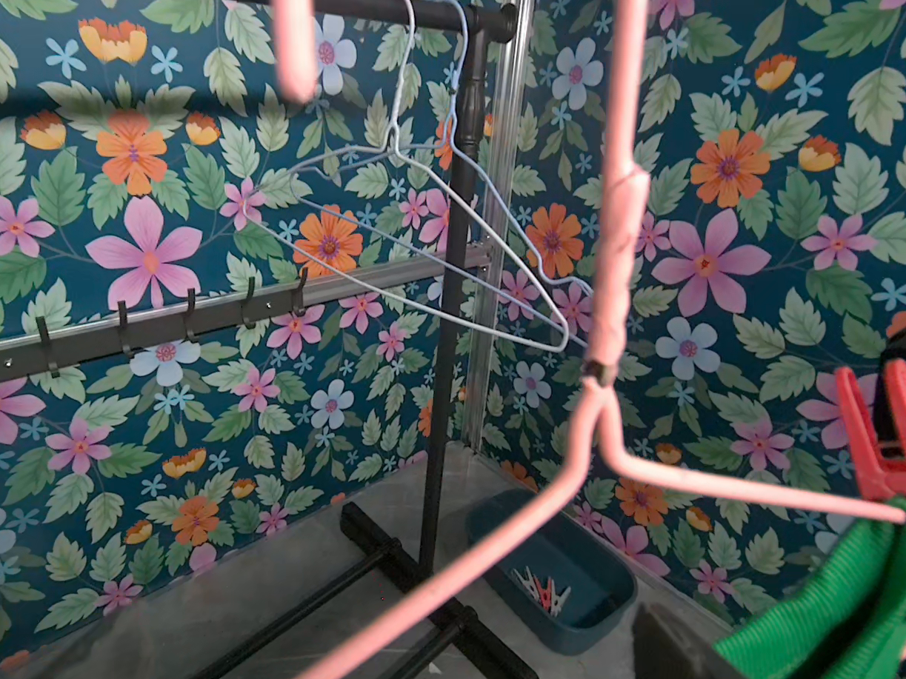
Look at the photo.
### I'm aiming for the red clothespin near (x=898, y=468): left or right from here?
Right.

### How far should the end effector advance along its axis to be level with the red clothespin near (x=898, y=468)? Roughly is fine. Say it as you would aloud.
Seventy-one millimetres.

